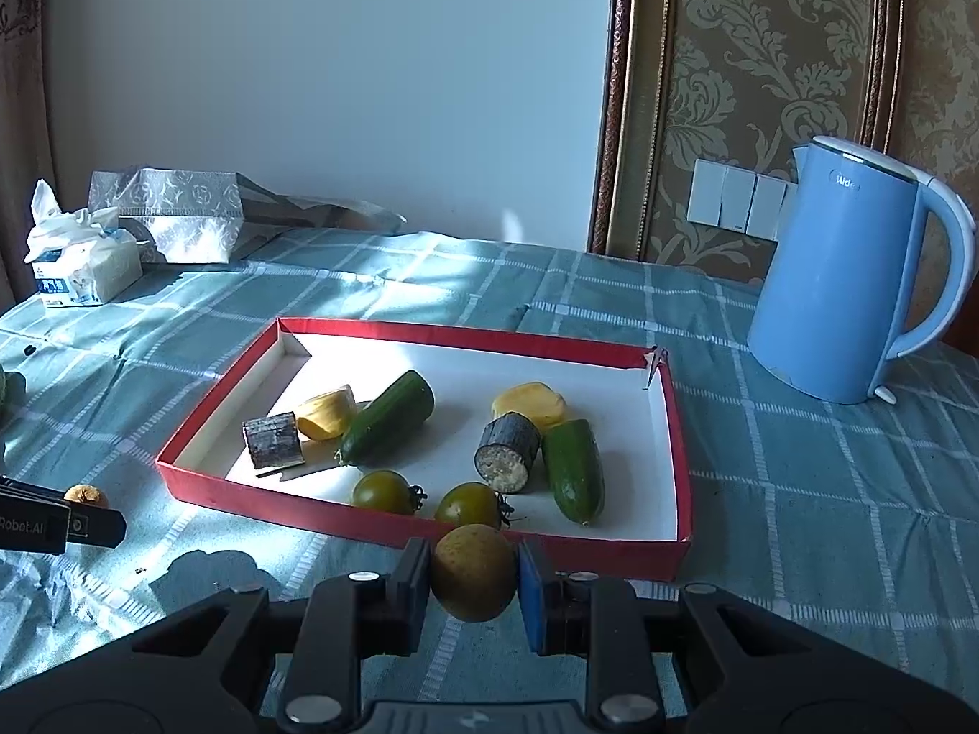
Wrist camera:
Prompt: wondering how long the cucumber at (387, 422) is
Response: 7.8 cm

Prompt: Check which of the cucumber at (387, 422) and the blue kettle is farther from the camera.
Response: The blue kettle

Prompt: The cucumber at (387, 422) — how wide is it in reality?
Response: 3.2 cm

Prompt: How far into the scene is the red box at (195, 477), counting from the camera?
Response: 28.5 cm

